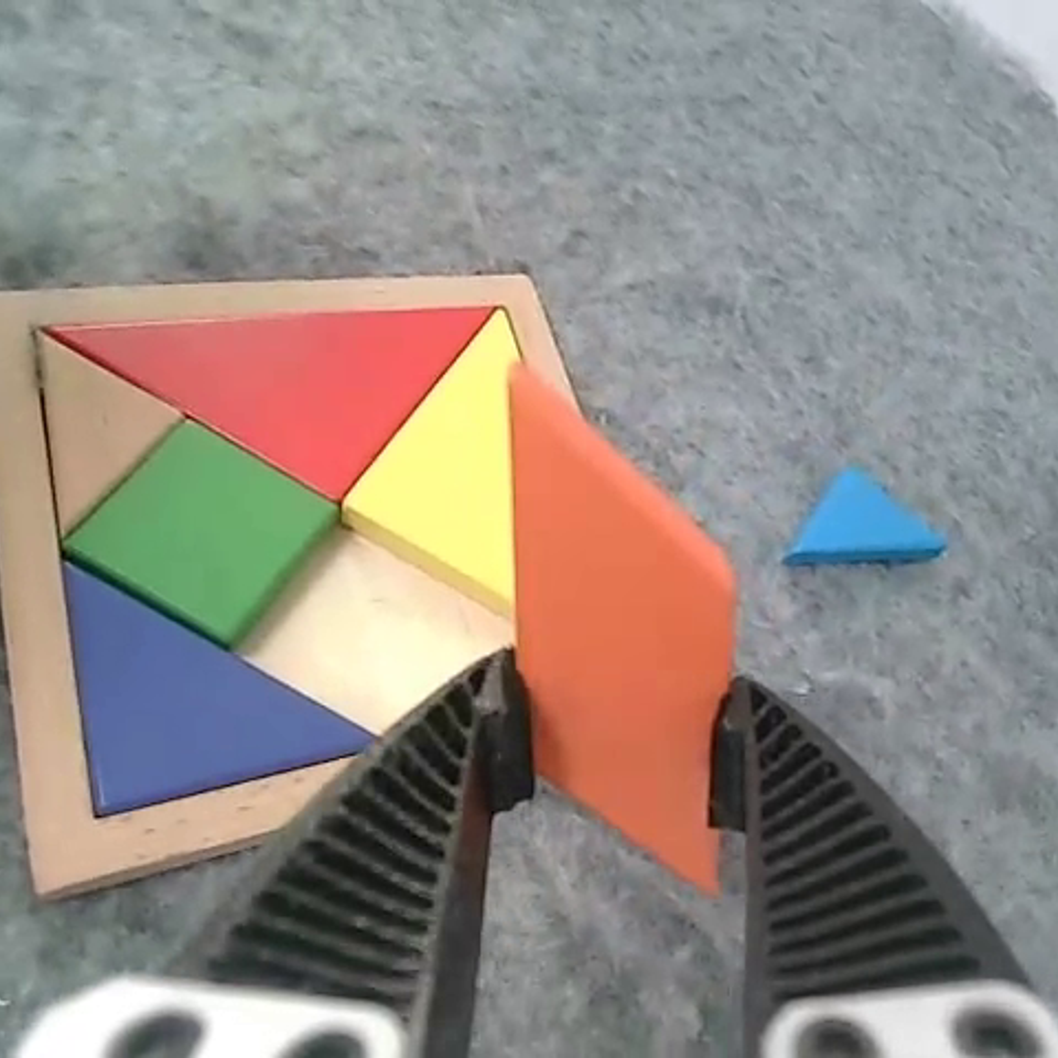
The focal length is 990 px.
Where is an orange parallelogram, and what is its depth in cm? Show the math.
Location: (616, 646)
Opposite edges: (517, 630), (735, 625)
Size in pixels = √((735 − 517)² + (630 − 625)²) = 218 px
Real size ≈ 3.0 cm
Depth = focal length × real size / size in pixels = 990 × 3.0 / 218 = 13.6 cm
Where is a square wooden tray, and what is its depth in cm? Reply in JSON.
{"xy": [9, 594], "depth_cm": 18.9}
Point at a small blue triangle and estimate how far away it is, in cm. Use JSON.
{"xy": [860, 523], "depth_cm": 25.5}
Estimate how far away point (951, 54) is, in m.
0.414
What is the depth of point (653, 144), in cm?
32.3
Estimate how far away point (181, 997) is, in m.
0.073
